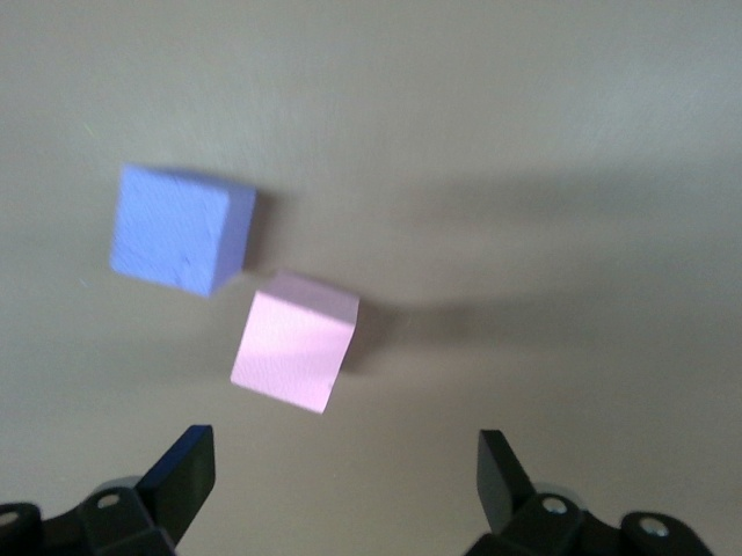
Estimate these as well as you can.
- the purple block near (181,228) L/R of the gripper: Left.
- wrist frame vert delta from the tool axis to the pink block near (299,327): 3.0 cm up.
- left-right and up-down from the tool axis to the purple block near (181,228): 9.3 cm left and 8.4 cm up.
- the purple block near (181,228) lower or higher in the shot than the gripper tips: Higher.
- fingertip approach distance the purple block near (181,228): 8.2 cm.
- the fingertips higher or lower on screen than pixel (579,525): Higher.
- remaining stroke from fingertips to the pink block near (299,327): 8.7 cm.
